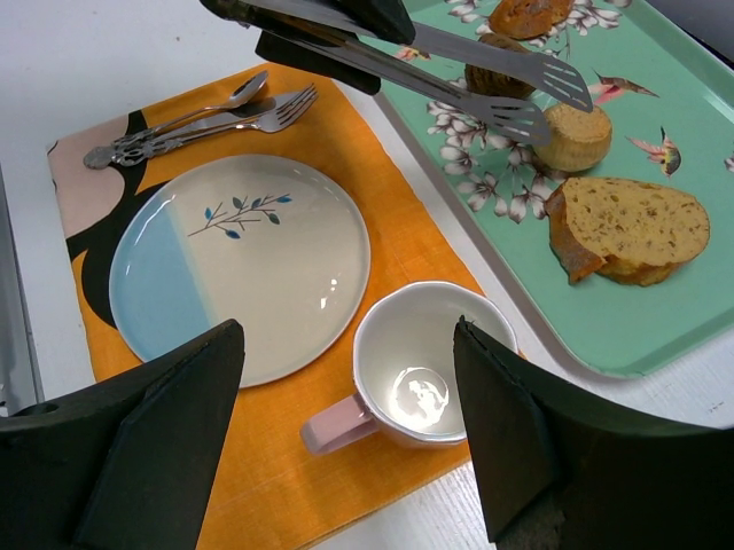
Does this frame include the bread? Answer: Yes.
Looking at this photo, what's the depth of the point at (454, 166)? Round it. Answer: 16 inches.
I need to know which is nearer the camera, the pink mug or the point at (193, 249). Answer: The pink mug.
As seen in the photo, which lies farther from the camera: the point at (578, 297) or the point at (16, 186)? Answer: The point at (16, 186).
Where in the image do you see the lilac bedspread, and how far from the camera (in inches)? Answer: No lilac bedspread in view, so I can't say.
